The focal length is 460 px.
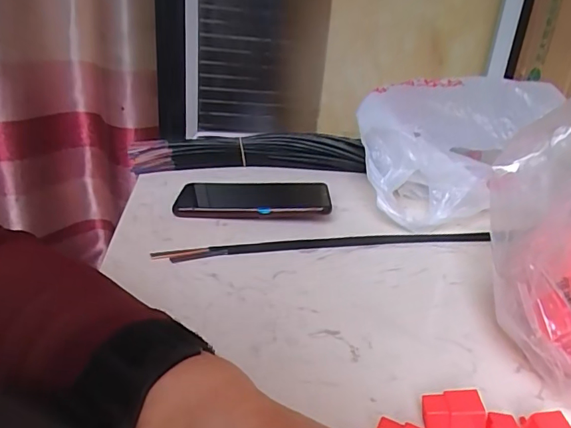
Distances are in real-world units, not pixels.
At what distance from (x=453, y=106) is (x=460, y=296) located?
0.256 meters

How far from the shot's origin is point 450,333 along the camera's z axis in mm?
325

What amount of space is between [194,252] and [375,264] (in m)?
0.160

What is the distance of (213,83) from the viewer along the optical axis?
0.622 m

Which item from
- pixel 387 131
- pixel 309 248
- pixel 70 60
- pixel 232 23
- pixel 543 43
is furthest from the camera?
pixel 70 60

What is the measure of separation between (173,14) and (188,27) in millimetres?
21

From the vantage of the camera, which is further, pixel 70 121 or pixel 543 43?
pixel 70 121

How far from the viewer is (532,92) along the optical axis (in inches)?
21.54

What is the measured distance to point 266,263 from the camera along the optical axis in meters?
0.391

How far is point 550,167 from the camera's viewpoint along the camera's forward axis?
35.9 cm

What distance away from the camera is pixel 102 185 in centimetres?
87.8

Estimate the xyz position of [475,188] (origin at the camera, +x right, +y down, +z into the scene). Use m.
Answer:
(0.205, -0.028, 0.489)

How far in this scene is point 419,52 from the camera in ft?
2.565

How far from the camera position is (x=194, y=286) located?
13.87 inches

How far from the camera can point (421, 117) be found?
0.499 metres

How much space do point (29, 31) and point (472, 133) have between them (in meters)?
0.679

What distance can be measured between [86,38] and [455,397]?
2.498 ft

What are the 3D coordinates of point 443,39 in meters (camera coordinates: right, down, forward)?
(0.269, -0.297, 0.771)

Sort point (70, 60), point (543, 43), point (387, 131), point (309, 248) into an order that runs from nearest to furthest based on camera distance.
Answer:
1. point (309, 248)
2. point (387, 131)
3. point (543, 43)
4. point (70, 60)

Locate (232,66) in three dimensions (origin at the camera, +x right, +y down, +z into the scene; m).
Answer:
(-0.069, -0.194, 0.601)

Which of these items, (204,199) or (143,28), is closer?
(204,199)

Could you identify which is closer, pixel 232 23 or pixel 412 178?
pixel 412 178

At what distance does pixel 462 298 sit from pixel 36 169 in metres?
0.805
